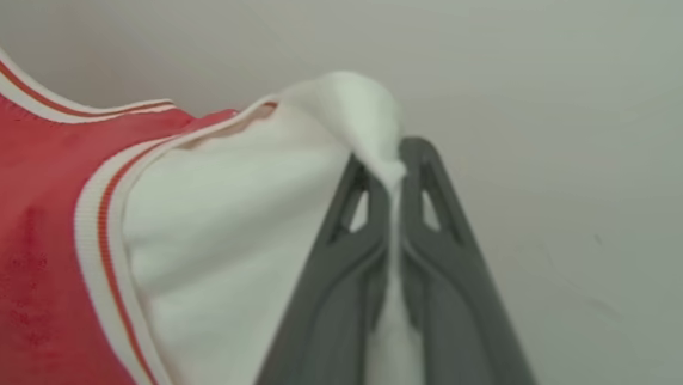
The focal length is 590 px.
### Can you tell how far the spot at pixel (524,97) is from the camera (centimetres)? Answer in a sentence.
The range from the camera to the spot at pixel (524,97) is 30.9 centimetres.

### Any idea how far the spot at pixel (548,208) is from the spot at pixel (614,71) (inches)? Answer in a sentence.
The direct distance between the spot at pixel (548,208) and the spot at pixel (614,71) works out to 3.8 inches.

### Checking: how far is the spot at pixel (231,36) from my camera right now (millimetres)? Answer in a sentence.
Seen from the camera, the spot at pixel (231,36) lies at a depth of 340 millimetres.

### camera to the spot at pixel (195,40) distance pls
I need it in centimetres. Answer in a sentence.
Along the camera's viewing axis, the spot at pixel (195,40) is 35.0 centimetres out.

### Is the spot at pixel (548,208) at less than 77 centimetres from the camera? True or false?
True

